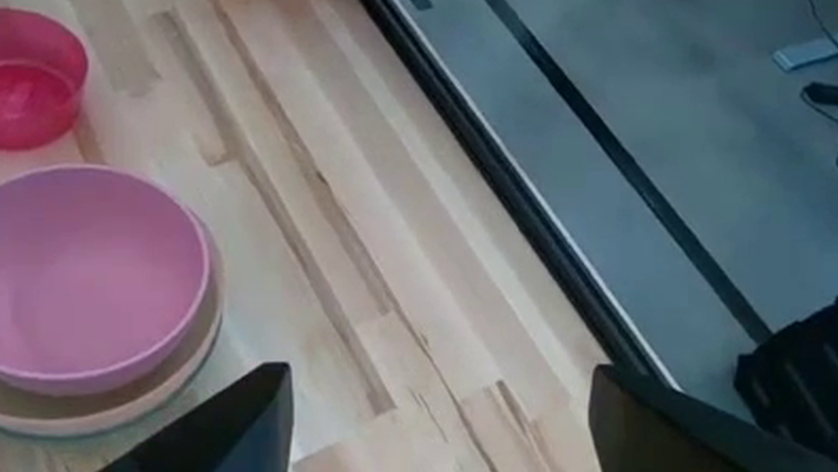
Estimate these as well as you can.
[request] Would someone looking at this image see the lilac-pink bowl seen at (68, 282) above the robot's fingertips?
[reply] yep
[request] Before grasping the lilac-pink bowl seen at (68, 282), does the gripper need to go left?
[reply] yep
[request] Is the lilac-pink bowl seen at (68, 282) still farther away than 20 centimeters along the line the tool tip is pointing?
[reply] yep
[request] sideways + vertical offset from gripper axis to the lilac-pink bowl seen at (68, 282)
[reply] left 21.4 centimeters / down 10.1 centimeters
